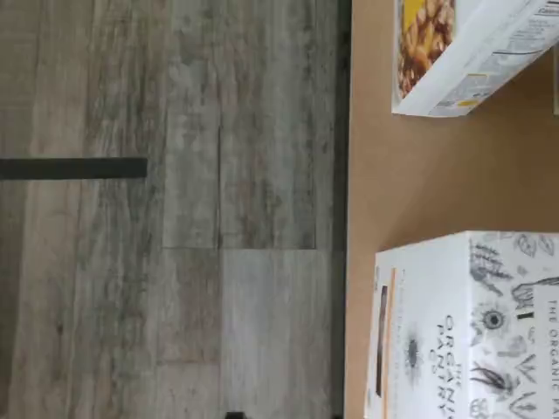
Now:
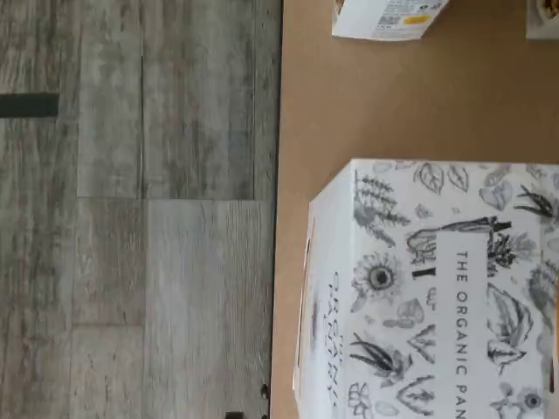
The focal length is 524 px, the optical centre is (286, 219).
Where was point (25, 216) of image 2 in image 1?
[116, 265]
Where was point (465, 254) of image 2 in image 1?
[554, 302]
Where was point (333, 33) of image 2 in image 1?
[393, 111]
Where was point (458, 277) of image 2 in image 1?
[550, 319]
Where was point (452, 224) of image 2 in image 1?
[543, 280]
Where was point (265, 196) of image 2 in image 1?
[325, 246]
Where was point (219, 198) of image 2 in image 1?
[285, 248]
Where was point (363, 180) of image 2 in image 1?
[476, 246]
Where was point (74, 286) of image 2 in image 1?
[159, 327]
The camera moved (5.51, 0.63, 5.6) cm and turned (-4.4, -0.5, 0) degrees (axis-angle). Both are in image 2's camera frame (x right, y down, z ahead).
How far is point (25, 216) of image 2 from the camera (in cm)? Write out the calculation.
Match in image 1: (116, 265)
Lens distortion: small
Corrected for the turn = (116, 265) rotated by (4.4, 0.5, 0) degrees = (122, 225)
Parallax in x = 122 − 25 = 97 px
Pixels from centre = 122 − 286 = -164 px
Depth = (focal length × move right − pixels from centre × move ahead) / parallax = (524 × 5.51 − (-164) × 5.6) / 97 = (2887.24 − (-918.4)) / 97 = 3805.64 / 97 = 39.2 cm
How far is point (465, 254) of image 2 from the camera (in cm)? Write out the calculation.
Match in image 1: (554, 302)
Lens distortion: small
Corrected for the turn = (554, 302) rotated by (4.4, 0.5, 0) degrees = (557, 261)
Parallax in x = 557 − 465 = 92 px
Pixels from centre = 557 − 286 = 271 px
Depth = (focal length × move right − pixels from centre × move ahead) / parallax = (524 × 5.51 − 271 × 5.6) / 92 = (2887.24 − 1517.6) / 92 = 1369.64 / 92 = 14.9 cm
